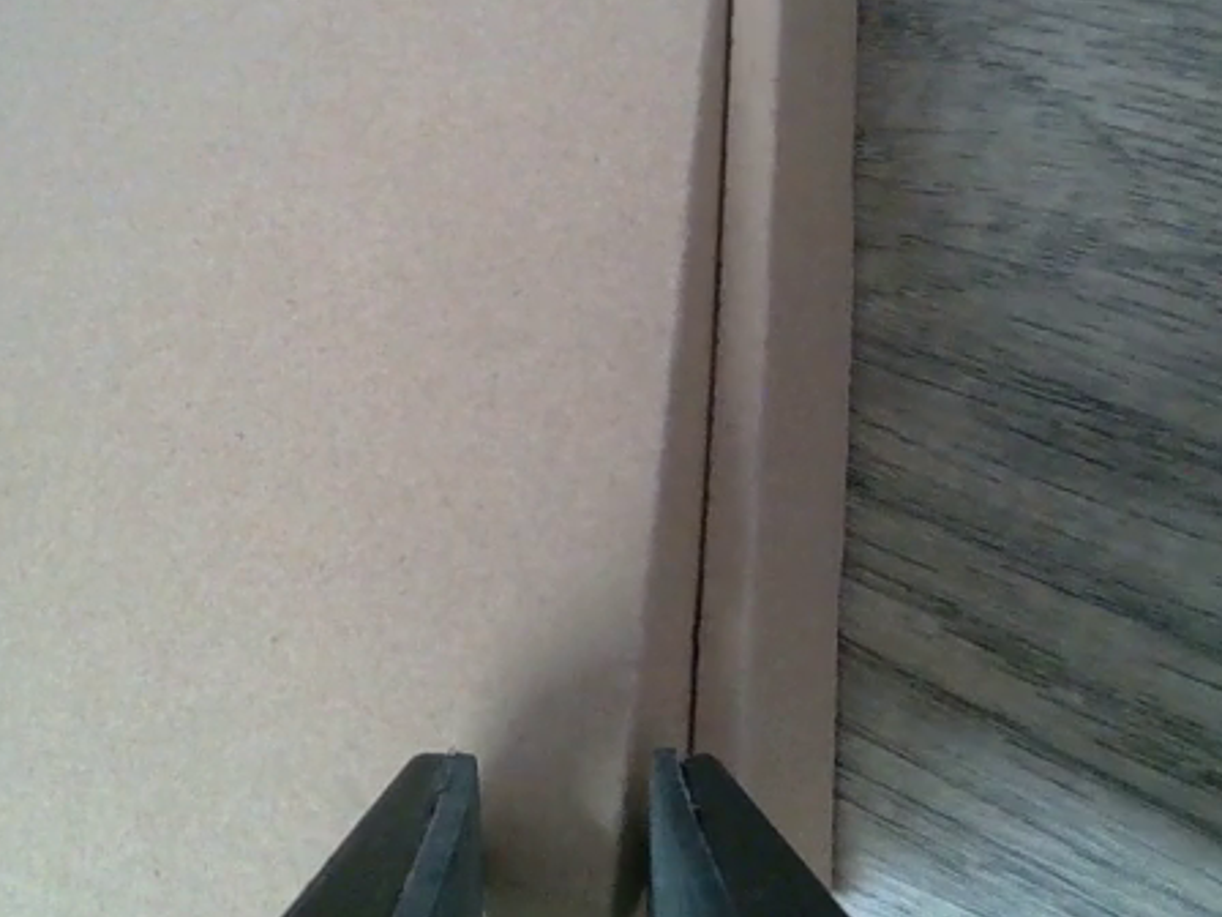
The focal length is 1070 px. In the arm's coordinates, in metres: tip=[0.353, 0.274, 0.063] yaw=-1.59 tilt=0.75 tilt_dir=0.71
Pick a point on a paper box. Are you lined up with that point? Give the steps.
Paper box: at (274, 364)
Where the gripper would land if lowered straight down: (563, 815)
Offset right in the image ≈ -0.039 m
Offset up in the image ≈ 0.044 m
Image right, in the arm's axes = (cos(yaw), sin(yaw)) = (cos(-1.59), sin(-1.59)) = (-0.019, -1.000)
Image up, in the arm's axes = (-sin(yaw), cos(yaw)) = (1.000, -0.019)
Move = offset right × image right + offset up × image up = -0.039 × (-0.019, -1.000) + 0.044 × (1.000, -0.019) = (0.045, 0.038) m
Goal = tip + move = (0.353, 0.274) + (0.045, 0.038) = (0.398, 0.312) m
Length of the move = √(0.045² + 0.038²) = 0.059 m
Lined up (within 0.02 m)? 0.059 ≥ 0.02, so no
